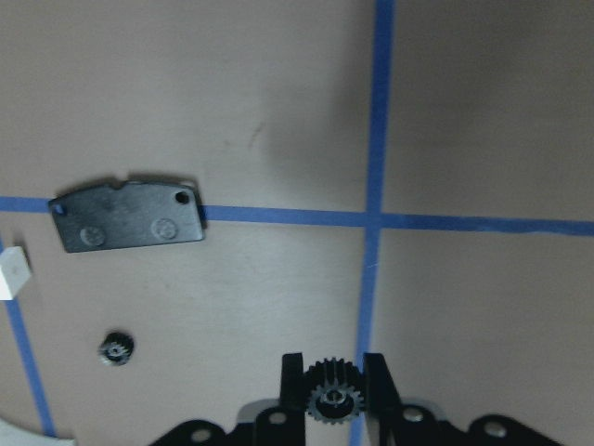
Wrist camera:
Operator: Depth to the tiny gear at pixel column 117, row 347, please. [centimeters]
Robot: 29.6 centimeters
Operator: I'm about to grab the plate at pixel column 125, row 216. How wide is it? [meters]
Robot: 0.039 meters
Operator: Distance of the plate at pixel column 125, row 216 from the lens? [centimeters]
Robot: 25.6 centimeters
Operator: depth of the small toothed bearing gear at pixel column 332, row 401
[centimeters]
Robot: 15.0 centimeters
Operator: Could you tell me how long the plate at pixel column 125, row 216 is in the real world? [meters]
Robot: 0.088 meters
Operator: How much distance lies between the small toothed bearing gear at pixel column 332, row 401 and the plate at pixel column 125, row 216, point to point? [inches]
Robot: 6.7 inches
